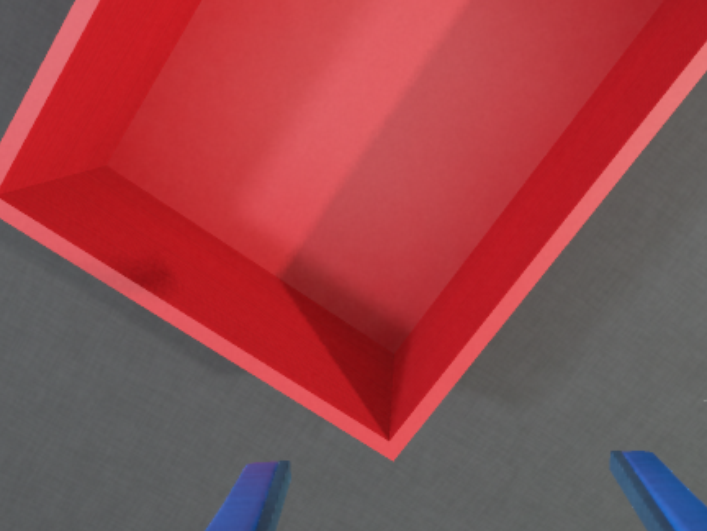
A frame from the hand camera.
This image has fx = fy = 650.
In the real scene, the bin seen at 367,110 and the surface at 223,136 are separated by 6.9 cm, point to point.
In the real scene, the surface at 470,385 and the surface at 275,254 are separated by 12.3 cm, point to point.
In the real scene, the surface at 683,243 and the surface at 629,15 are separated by 11.2 cm, point to point.
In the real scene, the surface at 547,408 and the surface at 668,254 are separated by 10.2 cm, point to point.
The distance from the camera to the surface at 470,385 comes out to 33.8 cm.
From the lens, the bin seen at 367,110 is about 30.2 cm away.
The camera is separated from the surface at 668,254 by 31.0 cm.
